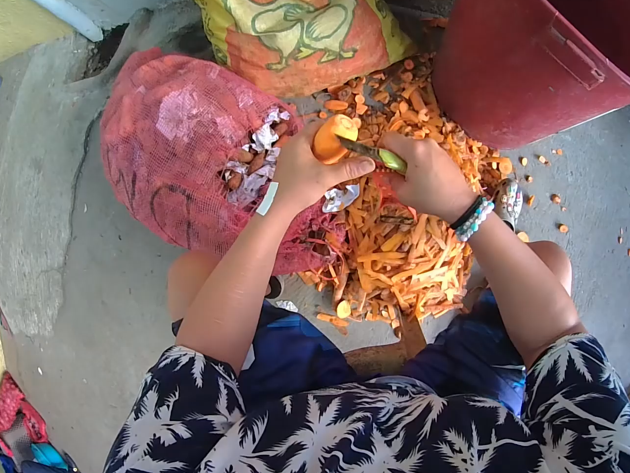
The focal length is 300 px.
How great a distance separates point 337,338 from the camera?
0.797m

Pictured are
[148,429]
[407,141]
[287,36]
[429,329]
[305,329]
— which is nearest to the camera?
[148,429]

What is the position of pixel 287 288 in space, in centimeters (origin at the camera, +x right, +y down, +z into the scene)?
(-7.5, 14.1, 81.1)

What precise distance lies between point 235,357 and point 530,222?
822 millimetres

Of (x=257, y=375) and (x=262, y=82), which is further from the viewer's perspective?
(x=262, y=82)

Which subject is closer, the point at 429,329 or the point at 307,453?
the point at 307,453

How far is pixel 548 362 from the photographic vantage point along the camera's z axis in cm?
20.6

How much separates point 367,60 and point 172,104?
46.4cm

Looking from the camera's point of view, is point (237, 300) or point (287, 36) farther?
point (287, 36)

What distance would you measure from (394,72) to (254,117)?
41.1 centimetres

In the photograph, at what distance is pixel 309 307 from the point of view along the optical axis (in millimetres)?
803

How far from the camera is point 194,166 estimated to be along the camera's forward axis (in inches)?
23.51

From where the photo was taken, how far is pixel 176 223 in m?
0.643

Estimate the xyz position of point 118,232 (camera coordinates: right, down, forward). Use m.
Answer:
(-0.686, -0.010, 0.891)

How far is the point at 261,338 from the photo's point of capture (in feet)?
1.215

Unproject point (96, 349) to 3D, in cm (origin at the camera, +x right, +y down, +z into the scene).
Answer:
(-90.7, 47.5, 94.6)

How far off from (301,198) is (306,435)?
214mm

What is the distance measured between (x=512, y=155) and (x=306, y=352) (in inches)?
29.58

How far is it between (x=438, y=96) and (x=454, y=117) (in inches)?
3.20

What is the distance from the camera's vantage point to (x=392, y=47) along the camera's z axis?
2.128ft

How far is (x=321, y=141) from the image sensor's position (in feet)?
0.973

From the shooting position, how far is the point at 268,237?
12.00 inches

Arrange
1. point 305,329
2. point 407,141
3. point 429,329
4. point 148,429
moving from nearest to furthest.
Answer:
point 148,429 → point 407,141 → point 305,329 → point 429,329
